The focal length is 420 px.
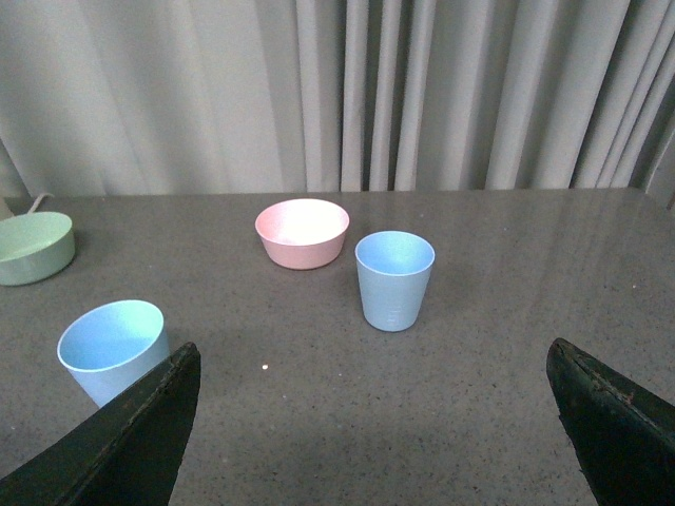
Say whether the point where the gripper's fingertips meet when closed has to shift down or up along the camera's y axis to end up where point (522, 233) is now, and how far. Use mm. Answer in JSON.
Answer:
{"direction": "up", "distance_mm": 57}

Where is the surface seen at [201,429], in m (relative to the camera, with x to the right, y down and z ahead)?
(-0.110, 0.139, 0.338)

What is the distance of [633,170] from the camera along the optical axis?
70.1 cm

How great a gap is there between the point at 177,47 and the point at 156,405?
63.2 cm

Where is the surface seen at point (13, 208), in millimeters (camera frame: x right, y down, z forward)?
(-539, -83, 690)

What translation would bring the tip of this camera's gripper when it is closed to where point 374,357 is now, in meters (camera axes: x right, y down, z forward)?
(0.027, 0.073, 0.300)

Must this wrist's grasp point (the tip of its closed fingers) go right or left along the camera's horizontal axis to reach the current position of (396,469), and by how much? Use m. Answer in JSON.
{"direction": "right", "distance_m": 0.035}

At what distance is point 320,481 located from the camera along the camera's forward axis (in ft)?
0.992

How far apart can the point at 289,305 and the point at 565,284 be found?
0.326m

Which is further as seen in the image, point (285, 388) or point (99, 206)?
point (99, 206)

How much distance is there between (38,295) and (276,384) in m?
0.324

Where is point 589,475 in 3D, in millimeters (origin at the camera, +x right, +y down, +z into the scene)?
(52, 45, 86)

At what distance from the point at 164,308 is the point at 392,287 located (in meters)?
0.258

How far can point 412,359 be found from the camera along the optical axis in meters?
0.399

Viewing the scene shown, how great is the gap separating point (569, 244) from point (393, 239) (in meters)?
0.287

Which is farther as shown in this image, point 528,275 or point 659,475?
point 528,275

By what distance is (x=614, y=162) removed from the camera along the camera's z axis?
680mm

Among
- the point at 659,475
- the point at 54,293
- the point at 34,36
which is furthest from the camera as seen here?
the point at 34,36

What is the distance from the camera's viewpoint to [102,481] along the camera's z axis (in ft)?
0.209

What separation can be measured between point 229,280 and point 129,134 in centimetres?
33.6

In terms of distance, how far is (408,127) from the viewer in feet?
2.128

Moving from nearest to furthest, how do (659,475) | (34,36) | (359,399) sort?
1. (659,475)
2. (359,399)
3. (34,36)

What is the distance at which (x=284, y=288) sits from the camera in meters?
0.495

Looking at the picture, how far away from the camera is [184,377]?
0.291 ft

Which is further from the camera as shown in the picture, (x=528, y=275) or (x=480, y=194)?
(x=480, y=194)

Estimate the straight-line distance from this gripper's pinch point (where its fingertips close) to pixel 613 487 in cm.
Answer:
5.4

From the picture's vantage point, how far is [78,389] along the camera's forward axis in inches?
14.67
